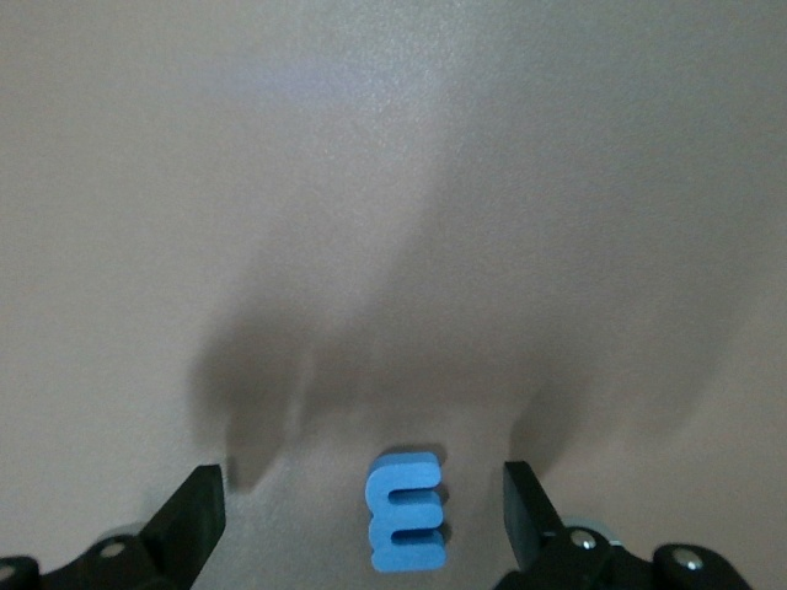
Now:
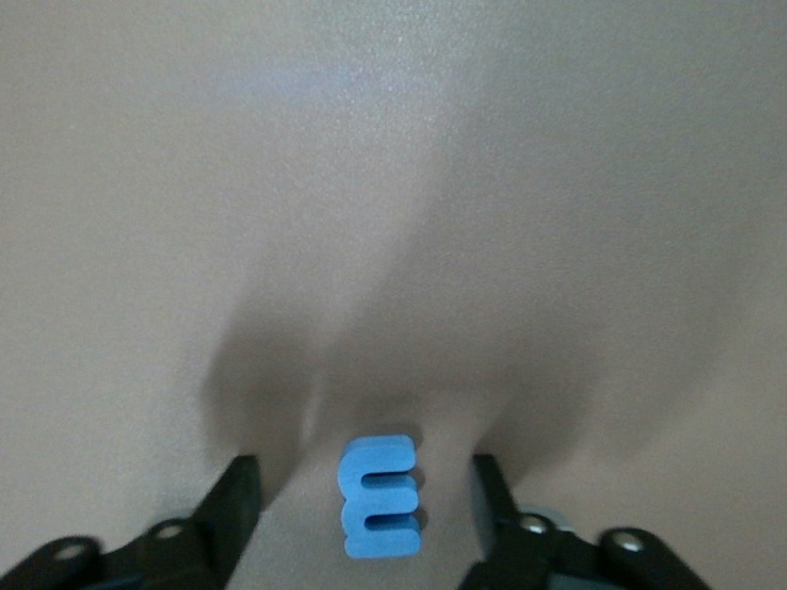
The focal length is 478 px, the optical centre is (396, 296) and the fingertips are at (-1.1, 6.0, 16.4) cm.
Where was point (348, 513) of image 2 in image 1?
[375, 528]
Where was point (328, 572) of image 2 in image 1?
[355, 584]
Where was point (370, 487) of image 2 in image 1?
[397, 503]
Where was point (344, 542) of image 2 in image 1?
[371, 556]
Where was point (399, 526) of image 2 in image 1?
[424, 541]
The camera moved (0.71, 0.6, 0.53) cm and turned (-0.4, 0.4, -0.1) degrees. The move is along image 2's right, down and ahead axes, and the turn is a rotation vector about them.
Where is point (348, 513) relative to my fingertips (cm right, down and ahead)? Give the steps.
Same point in image 1: (375, 528)
Lens distortion: small
Corrected for the turn = (375, 528) rotated by (0.4, -0.4, 0.1) degrees = (371, 524)
Parallax in x = 371 - 348 = 23 px
Pixels from centre = 371 - 396 = -25 px
Depth = (focal length * move right - pixels from centre * move ahead) / parallax = (478 * 0.71 - (-25) * 0.53) / 23 = (339.38 - (-13.25)) / 23 = 352.63 / 23 = 15.3 cm
Right of the camera = (x - centre x) * depth / focal length = (348 - 396) * 15.3 / 478 = -1.5 cm
Down from the camera = (y - centre y) * depth / focal length = (513 - 296) * 15.3 / 478 = 6.9 cm
From the fingertips = (right, down, depth) - fingertips = (-1.5, 6.9, 15.3) - (-1.1, 6.0, 16.4) = (-0.4, 0.9, -1.1) cm
Between the fingers? yes
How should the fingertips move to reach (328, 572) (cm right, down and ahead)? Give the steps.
Same point in image 1: (355, 584)
Lens distortion: small
Corrected for the turn = (355, 584) rotated by (0.4, -0.4, 0.1) degrees = (351, 580)
Parallax in x = 351 - 328 = 23 px
Pixels from centre = 351 - 396 = -45 px
Depth = (focal length * move right - pixels from centre * move ahead) / parallax = (478 * 0.71 - (-45) * 0.53) / 23 = (339.38 - (-23.85)) / 23 = 363.23 / 23 = 15.8 cm
Right of the camera = (x - centre x) * depth / focal length = (328 - 396) * 15.8 / 478 = -2.2 cm
Down from the camera = (y - centre y) * depth / focal length = (572 - 296) * 15.8 / 478 = 9.1 cm
From the fingertips = (right, down, depth) - fingertips = (-2.2, 9.1, 15.8) - (-1.1, 6.0, 16.4) = (-1.1, 3.1, -0.6) cm
Between the fingers? no
